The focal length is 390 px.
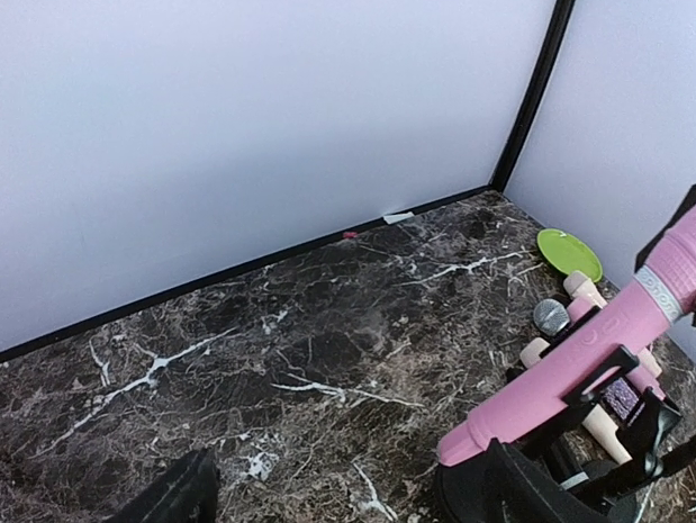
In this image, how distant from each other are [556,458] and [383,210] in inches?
19.28

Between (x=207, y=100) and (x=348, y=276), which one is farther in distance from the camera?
(x=348, y=276)

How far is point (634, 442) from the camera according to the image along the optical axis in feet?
0.660

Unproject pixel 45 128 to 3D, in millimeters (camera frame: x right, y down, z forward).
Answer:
(-283, -126, 269)

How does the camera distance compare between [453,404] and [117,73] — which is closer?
[117,73]

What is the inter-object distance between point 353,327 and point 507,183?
0.616m

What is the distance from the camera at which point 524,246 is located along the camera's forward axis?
2.230ft

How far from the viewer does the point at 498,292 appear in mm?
572

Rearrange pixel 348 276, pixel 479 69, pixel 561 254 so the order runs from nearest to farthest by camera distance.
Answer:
pixel 348 276 → pixel 479 69 → pixel 561 254

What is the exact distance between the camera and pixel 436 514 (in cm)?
31.7

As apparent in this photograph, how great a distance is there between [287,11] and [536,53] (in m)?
0.583

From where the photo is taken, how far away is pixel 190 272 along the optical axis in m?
0.490

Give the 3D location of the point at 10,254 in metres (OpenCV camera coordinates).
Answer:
(-0.366, -0.009, 0.307)

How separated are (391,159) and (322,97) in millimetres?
191

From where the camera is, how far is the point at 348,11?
1.280 feet

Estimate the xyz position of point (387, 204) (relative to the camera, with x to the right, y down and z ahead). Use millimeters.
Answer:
(70, -102, 683)

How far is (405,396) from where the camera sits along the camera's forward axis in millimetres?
416

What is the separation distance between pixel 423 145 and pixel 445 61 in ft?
0.504

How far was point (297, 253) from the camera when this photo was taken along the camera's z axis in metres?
0.570

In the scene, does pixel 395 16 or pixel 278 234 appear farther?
pixel 278 234

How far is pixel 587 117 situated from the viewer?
2.162 feet

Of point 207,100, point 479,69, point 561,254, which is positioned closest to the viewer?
point 207,100

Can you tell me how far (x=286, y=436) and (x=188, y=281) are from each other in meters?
0.247
